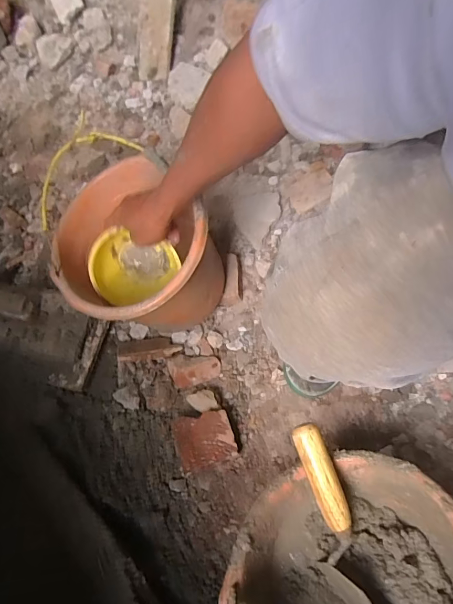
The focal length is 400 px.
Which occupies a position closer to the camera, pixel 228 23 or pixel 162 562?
pixel 162 562

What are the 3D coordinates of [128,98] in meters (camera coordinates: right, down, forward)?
(-0.222, -0.451, 0.994)

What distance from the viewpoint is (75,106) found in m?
0.98

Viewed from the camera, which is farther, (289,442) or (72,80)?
(72,80)

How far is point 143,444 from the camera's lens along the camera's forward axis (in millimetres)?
626

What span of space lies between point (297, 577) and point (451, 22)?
0.50m

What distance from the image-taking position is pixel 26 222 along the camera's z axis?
860 millimetres

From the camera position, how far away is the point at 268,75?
12.87 inches

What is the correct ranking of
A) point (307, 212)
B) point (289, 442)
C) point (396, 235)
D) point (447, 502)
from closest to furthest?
point (396, 235), point (447, 502), point (289, 442), point (307, 212)

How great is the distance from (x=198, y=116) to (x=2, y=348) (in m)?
0.51

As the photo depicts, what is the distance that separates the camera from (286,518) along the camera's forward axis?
45.3 centimetres

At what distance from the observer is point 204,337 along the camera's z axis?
0.72 m

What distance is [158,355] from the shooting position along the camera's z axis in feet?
2.28

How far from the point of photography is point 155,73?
98.4 cm

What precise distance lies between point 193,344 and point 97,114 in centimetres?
59.7

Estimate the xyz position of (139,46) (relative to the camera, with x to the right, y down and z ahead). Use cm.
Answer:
(-19.8, -57.1, 101.4)

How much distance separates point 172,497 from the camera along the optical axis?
0.58m

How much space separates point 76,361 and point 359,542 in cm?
50.9

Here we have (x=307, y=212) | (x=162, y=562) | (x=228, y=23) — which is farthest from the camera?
(x=228, y=23)

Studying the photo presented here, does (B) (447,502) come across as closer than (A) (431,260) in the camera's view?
No

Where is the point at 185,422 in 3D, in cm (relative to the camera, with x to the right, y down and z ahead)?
(-6.5, 19.0, 60.3)

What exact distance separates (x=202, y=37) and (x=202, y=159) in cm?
77.7

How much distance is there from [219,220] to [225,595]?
628 millimetres
